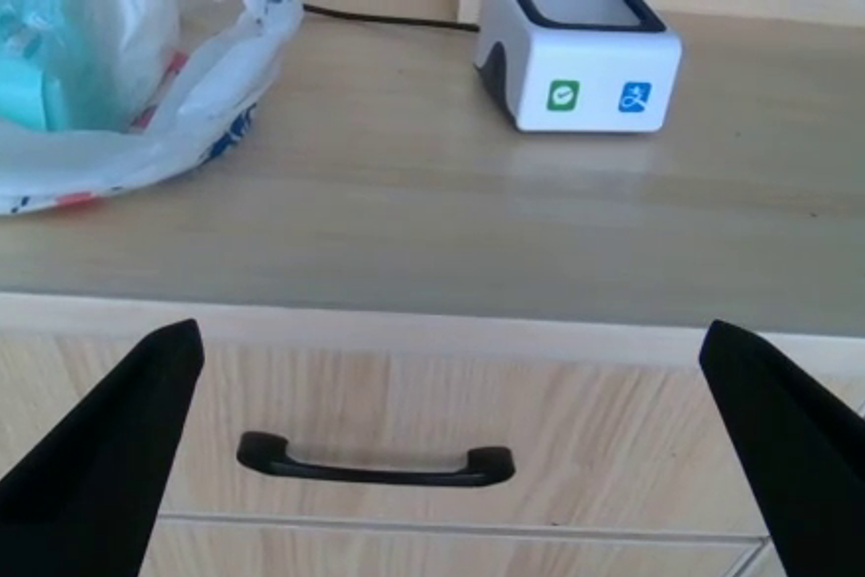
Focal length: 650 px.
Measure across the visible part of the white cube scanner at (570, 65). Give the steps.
True size ≈ 12.5 cm
Edge pixels: (477, 65), (678, 65)
Size in pixels = 678 − 477 = 201 px
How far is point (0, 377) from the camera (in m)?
0.281
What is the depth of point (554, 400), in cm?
29.1
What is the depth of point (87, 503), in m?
0.082
